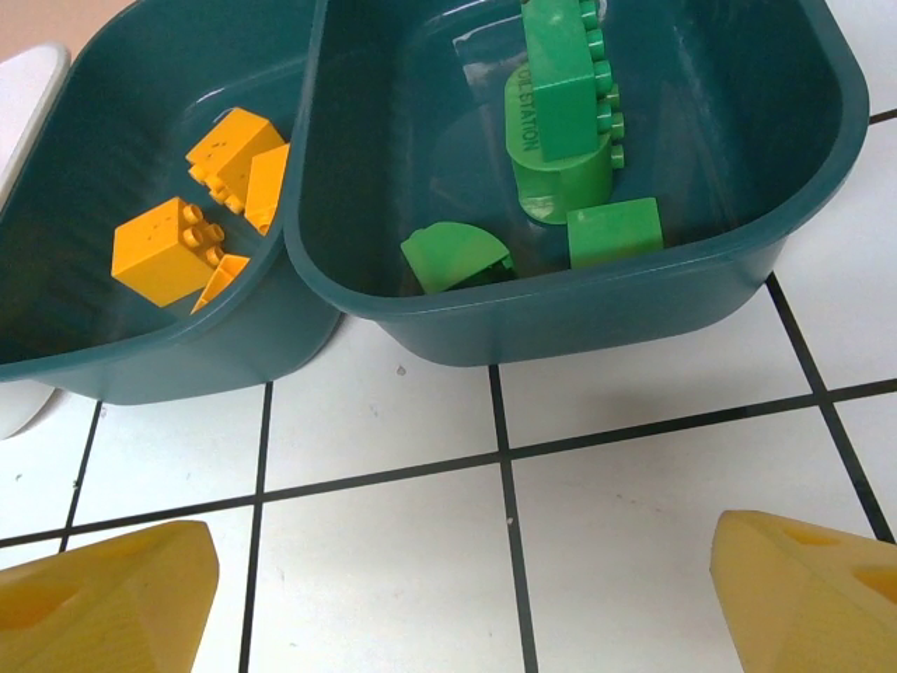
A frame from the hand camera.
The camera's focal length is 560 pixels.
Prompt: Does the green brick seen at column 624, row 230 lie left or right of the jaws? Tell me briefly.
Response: Easy: right.

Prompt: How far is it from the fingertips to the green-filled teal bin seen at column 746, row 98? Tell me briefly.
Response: Something like 189 mm.

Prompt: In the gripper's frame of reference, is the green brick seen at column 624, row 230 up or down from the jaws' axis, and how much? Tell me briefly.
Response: 21 mm up in the wrist view.

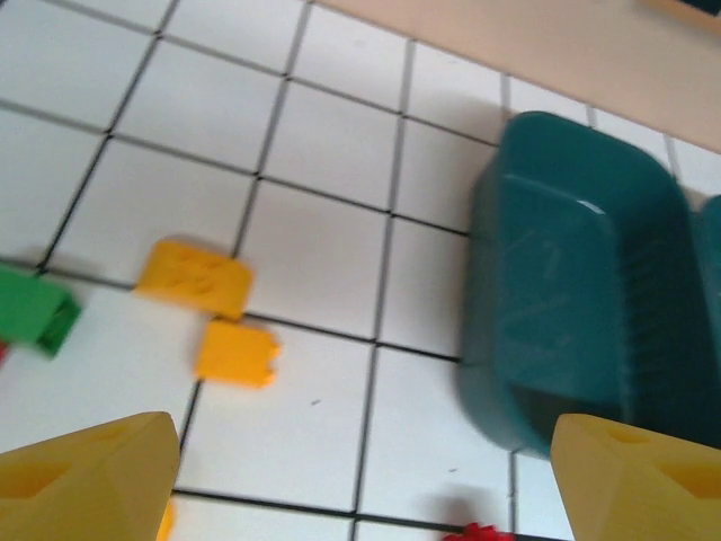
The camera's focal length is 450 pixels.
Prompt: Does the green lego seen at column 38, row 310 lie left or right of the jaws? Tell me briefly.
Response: Easy: left.

